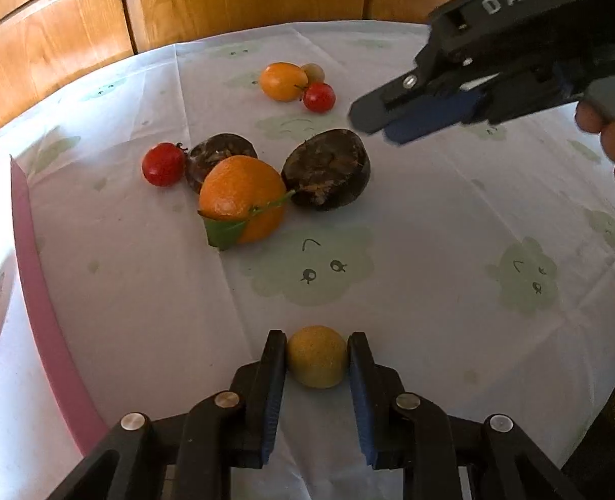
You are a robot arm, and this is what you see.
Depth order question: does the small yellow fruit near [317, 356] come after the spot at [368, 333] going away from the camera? No
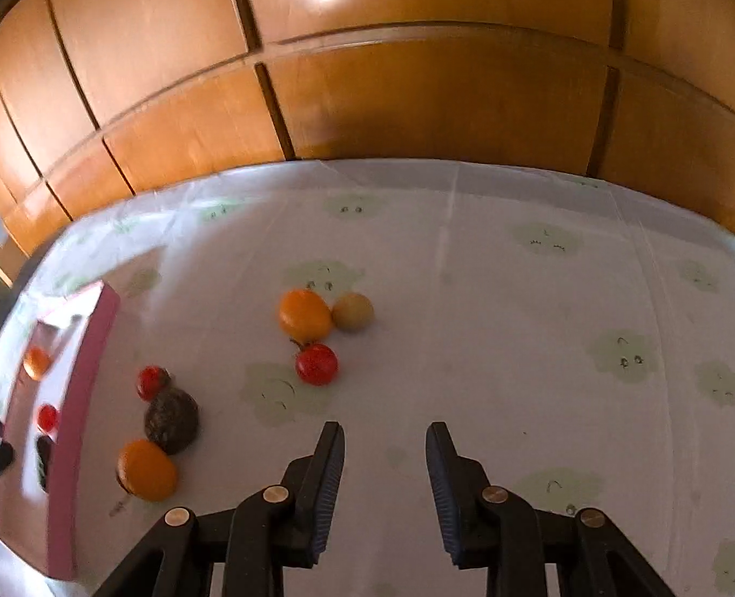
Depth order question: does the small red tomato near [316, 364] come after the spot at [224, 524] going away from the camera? Yes
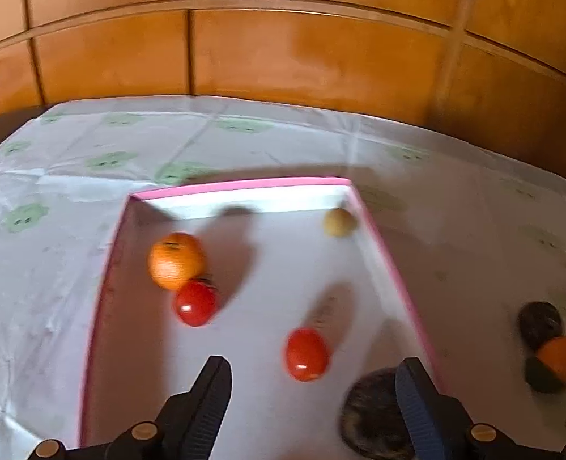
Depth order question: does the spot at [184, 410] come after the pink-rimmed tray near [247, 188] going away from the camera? No
